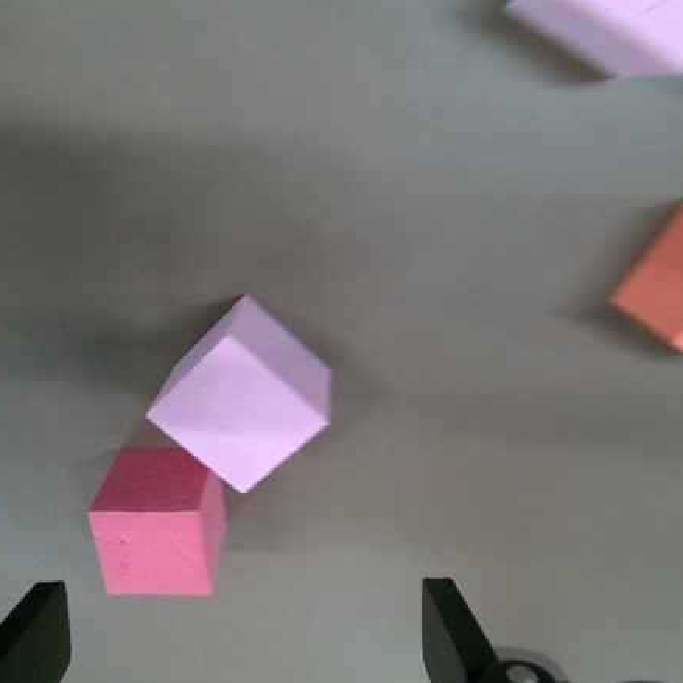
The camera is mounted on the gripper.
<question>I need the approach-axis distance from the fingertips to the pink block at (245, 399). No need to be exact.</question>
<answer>12 centimetres</answer>
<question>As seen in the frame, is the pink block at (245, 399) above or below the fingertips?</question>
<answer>above</answer>
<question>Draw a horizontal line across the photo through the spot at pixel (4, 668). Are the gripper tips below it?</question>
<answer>no</answer>
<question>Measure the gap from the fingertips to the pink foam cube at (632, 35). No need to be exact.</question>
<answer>23 centimetres</answer>
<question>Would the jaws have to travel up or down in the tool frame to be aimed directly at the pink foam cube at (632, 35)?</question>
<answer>up</answer>
